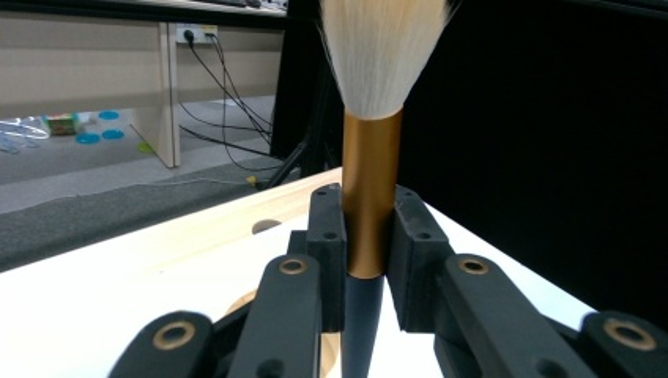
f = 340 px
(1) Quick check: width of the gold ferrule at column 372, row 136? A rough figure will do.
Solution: ~14 mm
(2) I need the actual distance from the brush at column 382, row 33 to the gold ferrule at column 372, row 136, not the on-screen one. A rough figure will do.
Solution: ~23 mm
